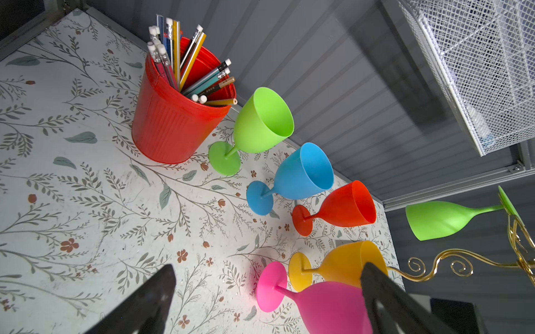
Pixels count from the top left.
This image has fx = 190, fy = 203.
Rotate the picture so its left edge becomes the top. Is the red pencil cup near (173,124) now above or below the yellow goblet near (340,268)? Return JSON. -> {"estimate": "above"}
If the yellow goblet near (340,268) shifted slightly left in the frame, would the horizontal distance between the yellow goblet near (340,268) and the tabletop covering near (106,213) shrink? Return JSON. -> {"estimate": "yes"}
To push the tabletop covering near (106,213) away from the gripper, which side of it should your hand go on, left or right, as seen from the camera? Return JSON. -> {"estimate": "right"}
